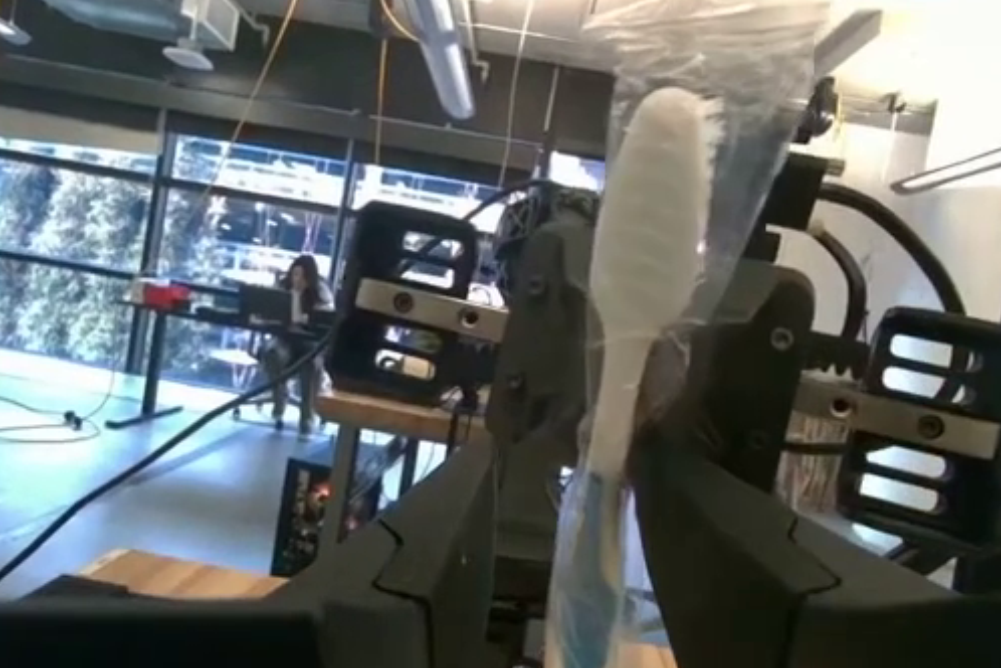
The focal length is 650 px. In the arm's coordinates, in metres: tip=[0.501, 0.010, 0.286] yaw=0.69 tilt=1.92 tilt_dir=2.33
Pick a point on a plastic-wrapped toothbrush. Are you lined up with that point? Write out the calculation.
Plastic-wrapped toothbrush: at (585, 560)
Where the gripper would land if lowered straight down: (551, 564)
Gap right in the picture ≈ 0.004 m
Gap up in the picture ≈ -0.005 m
Picture right, in the arm's axes = (cos(yaw), sin(yaw)) = (cos(0.69), sin(0.69)) = (0.771, 0.637)
Picture up, in the arm's axes = (-sin(yaw), cos(yaw)) = (-0.637, 0.771)
Move = gap right * picture right + gap up * picture up = 0.004 * (0.771, 0.637) + (-0.005) * (-0.637, 0.771) = (0.006, -0.001) m
New position = tip + move = (0.501, 0.010) + (0.006, -0.001) = (0.507, 0.009) m
Length of the move = sqrt(0.006^2 + (-0.001)^2) = 0.006 m
Lined up (within 0.02 m)? 0.006 < 0.02, so yes
